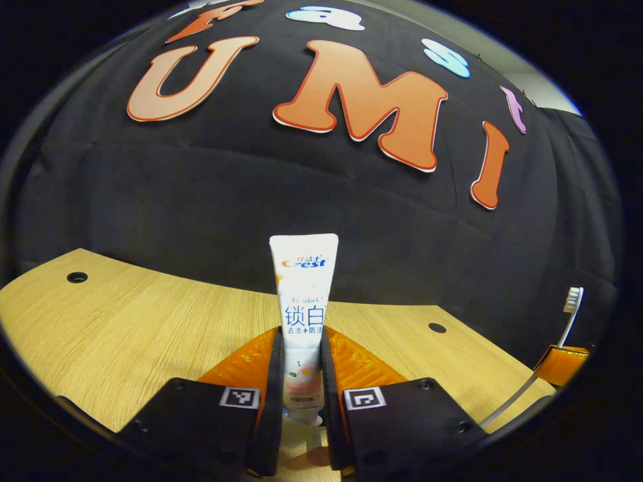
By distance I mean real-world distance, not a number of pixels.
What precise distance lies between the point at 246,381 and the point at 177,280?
1.389ft

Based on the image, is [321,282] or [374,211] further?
[374,211]

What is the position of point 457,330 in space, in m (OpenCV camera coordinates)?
(0.402, 0.288, 0.481)

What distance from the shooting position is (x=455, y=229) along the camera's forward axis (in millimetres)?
490

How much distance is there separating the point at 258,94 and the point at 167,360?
0.53 m

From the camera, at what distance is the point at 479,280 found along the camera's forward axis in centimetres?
56.6

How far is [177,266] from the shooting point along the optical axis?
390 millimetres

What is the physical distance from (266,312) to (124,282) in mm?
317

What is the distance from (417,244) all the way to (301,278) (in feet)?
1.46

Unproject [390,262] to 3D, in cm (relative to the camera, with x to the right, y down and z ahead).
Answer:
(16.3, 5.6, 48.8)

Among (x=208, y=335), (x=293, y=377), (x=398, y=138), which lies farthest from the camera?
(x=398, y=138)

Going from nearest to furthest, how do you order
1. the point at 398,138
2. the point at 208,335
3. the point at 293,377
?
the point at 293,377 → the point at 208,335 → the point at 398,138

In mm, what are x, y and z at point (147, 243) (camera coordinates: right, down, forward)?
(-377, 3, 355)

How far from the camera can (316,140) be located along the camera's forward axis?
366 millimetres

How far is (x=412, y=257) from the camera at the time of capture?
0.50 metres

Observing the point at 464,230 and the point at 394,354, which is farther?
the point at 464,230

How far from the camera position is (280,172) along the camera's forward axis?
374 millimetres

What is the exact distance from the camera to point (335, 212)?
42.0 centimetres

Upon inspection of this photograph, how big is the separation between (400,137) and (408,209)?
0.18 meters

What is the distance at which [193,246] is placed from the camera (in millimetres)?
384

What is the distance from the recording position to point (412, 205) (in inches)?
17.65

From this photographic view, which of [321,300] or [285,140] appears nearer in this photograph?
[321,300]

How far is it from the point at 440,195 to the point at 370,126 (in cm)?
24.9
